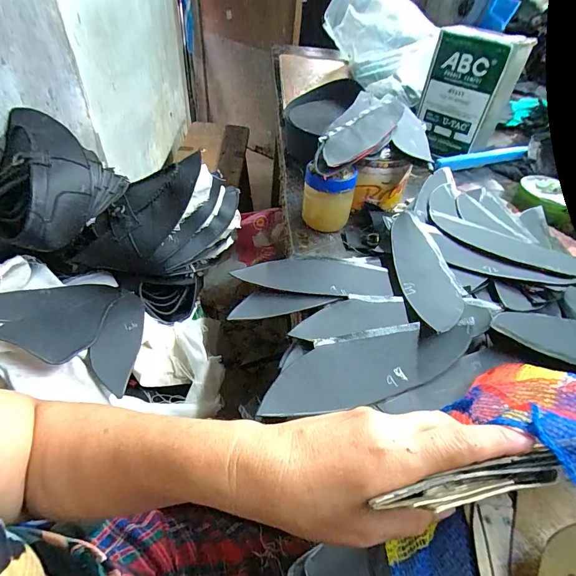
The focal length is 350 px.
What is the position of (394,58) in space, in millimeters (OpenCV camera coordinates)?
(300, -647, 991)

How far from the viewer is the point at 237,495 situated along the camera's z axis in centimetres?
18.9

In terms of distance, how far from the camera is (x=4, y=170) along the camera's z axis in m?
0.520

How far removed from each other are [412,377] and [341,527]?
0.192 metres

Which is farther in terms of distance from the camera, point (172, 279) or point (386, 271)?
point (172, 279)

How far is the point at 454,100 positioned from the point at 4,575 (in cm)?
90.3

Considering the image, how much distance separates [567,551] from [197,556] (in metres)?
0.364

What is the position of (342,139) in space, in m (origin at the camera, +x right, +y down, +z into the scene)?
(0.080, -0.217, 0.516)

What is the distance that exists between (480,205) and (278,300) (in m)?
0.373

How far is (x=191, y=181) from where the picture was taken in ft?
1.887

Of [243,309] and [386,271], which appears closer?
[243,309]

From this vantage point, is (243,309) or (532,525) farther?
(243,309)

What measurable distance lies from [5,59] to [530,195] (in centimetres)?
92.8

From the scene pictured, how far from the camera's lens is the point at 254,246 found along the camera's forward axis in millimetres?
817

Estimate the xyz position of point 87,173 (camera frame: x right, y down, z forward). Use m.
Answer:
(-0.310, -0.177, 0.545)

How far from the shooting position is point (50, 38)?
2.404 feet

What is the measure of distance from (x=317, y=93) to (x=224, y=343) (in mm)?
597

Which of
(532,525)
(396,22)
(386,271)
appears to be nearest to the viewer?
(532,525)

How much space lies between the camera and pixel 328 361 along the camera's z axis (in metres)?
0.336

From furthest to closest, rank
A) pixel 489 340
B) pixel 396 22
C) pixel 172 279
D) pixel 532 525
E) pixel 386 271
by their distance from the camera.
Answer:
pixel 396 22 → pixel 172 279 → pixel 386 271 → pixel 489 340 → pixel 532 525

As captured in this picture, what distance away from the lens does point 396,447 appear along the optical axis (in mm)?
179

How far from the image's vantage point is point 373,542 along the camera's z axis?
178 millimetres

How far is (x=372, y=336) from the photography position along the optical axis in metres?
0.354
